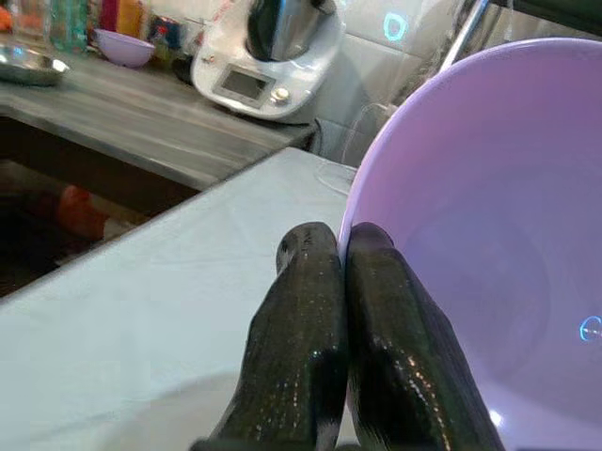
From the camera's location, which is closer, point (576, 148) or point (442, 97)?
point (442, 97)

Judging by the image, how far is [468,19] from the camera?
24.98 inches

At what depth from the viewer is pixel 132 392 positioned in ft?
0.583

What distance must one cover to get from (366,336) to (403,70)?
106.6 cm

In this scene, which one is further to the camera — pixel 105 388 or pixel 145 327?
pixel 145 327

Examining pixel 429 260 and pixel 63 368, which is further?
pixel 63 368

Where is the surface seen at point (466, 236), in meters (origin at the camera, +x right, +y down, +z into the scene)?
(0.058, 0.006, 0.133)

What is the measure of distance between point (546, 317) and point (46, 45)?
1.047m

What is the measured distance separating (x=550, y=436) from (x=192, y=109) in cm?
76.5

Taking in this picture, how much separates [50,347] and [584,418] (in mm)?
226

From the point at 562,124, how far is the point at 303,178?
47.0cm

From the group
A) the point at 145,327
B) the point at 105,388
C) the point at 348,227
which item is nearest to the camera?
the point at 348,227

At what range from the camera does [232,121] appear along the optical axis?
77.9 cm

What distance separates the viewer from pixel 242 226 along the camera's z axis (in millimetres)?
370

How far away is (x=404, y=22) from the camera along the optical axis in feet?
3.192

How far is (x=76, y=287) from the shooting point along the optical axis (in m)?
0.230

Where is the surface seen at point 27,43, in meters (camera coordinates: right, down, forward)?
(-0.599, -0.383, 0.836)

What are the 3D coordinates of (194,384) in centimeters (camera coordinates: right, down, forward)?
(-5.4, 8.4, 19.2)

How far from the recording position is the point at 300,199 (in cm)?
49.3

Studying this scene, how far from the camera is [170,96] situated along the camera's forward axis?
2.673 ft

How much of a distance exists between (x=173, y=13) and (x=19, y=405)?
1.156m

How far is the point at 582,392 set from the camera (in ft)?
0.424

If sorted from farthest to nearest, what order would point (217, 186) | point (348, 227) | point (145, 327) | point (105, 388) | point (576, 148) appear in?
point (217, 186)
point (145, 327)
point (105, 388)
point (576, 148)
point (348, 227)
